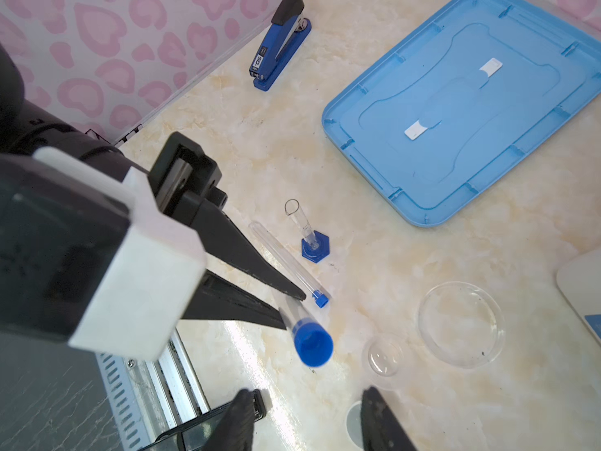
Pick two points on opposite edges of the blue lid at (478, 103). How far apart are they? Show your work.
Physical size: about 25.3 cm
Opposite edges: (415, 29), (524, 156)
Size in the image = sqrt((524 - 415)^2 + (156 - 29)^2) = 167 px
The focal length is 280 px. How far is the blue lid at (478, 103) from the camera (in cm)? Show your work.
Distance from the camera = focal length * physical size / size in the image = 280 * 25.3 / 167 = 42.4 cm
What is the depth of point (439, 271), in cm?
34.5
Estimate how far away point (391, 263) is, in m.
0.36
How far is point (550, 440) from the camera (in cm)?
27.9
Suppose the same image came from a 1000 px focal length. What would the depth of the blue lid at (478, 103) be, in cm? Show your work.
Distance from the camera = focal length * physical size / size in the image = 1000 * 25.3 / 167 = 151.5 cm
